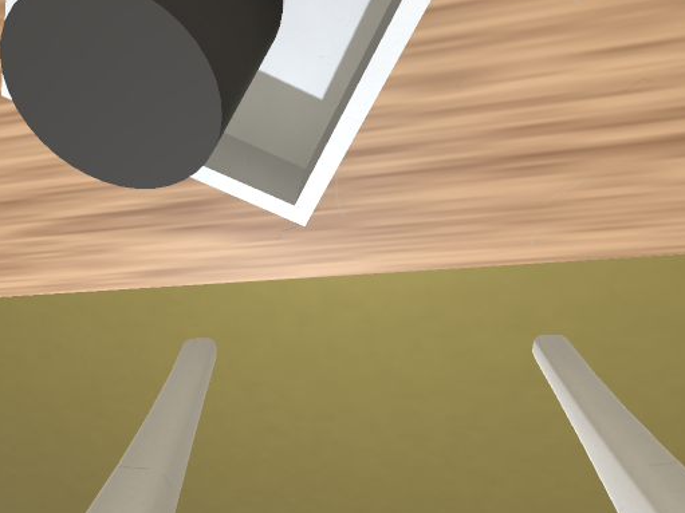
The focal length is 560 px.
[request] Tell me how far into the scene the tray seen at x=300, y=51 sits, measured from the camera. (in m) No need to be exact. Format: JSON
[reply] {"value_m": 0.2}
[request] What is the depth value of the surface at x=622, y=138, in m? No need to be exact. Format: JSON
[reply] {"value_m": 0.2}
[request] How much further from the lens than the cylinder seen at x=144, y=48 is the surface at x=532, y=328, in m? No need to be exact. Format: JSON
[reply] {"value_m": 1.2}
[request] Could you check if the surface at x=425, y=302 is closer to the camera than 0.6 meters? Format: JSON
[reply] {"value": false}
